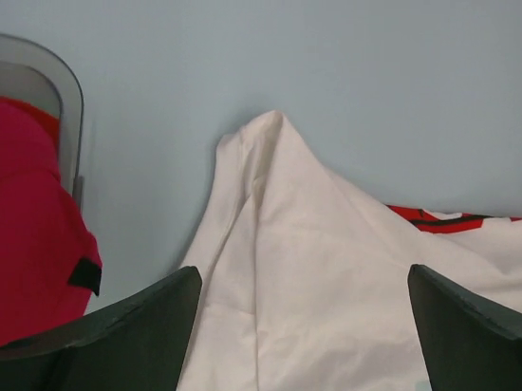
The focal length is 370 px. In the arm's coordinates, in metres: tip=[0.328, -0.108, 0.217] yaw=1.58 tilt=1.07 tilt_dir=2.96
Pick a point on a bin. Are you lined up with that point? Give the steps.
Bin: at (72, 114)
Spot straight below the gripper: (234, 283)
Error right in the image ≈ -0.119 m
Error up in the image ≈ 0.109 m
Image right, in the arm's axes = (cos(yaw), sin(yaw)) = (cos(1.58), sin(1.58)) = (-0.009, 1.000)
Image up, in the arm's axes = (-sin(yaw), cos(yaw)) = (-1.000, -0.009)
Move = error right × image right + error up × image up = -0.119 × (-0.009, 1.000) + 0.109 × (-1.000, -0.009) = (-0.108, -0.120) m
Goal = tip + move = (0.328, -0.108) + (-0.108, -0.120) = (0.220, -0.228) m
Length of the move = √((-0.108)² + (-0.120)²) = 0.161 m
Lined up (within 0.02 m)? 0.161 ≥ 0.02, so no
